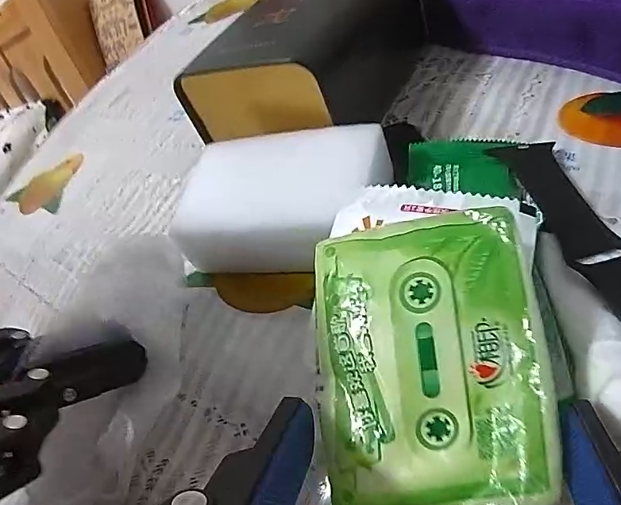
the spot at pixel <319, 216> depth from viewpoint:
16.4 cm
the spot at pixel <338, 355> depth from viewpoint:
12.0 cm
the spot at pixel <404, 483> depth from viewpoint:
10.3 cm
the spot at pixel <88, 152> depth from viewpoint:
34.9 cm
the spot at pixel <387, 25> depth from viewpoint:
21.4 cm
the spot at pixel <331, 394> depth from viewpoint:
11.8 cm
